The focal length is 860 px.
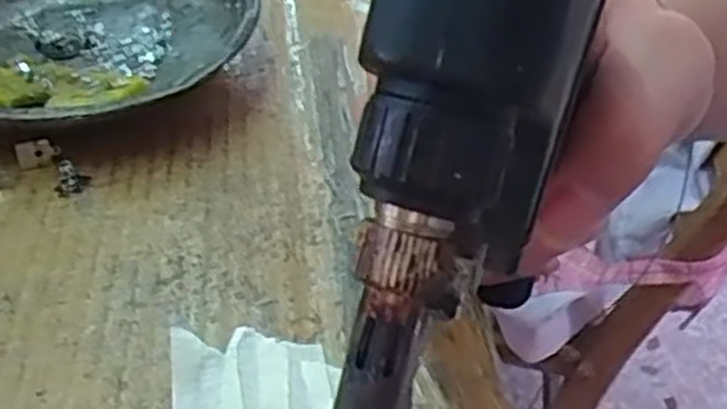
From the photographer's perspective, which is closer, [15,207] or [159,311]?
[159,311]

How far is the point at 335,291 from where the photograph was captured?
0.24 meters

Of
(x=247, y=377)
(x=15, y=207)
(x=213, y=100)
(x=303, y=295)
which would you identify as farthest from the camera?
(x=213, y=100)

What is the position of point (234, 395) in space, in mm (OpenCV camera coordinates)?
(-32, 48, 212)

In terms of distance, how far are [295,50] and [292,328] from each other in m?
0.16

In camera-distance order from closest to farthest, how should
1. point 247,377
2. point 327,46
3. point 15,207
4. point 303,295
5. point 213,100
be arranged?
point 247,377 < point 303,295 < point 15,207 < point 213,100 < point 327,46

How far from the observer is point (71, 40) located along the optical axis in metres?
0.36

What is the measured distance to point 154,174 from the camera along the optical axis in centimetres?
28.5

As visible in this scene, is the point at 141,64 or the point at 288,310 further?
the point at 141,64

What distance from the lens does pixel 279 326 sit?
233 millimetres

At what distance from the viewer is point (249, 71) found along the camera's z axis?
1.137ft

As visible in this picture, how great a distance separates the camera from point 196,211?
0.891ft

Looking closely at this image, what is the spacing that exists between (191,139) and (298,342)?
0.11 meters

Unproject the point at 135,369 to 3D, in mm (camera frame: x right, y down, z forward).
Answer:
(-59, 43, 216)

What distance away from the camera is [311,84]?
344 millimetres

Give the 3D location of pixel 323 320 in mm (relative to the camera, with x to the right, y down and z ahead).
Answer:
(-11, 32, 236)

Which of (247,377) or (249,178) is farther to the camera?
(249,178)

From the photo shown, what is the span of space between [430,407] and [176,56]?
195 millimetres

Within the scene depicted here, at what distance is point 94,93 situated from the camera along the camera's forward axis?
0.994ft

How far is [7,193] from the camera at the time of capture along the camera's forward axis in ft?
0.90

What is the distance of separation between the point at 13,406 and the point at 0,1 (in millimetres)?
227

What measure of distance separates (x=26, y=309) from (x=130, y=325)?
0.101ft

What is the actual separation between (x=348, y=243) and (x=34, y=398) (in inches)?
4.00
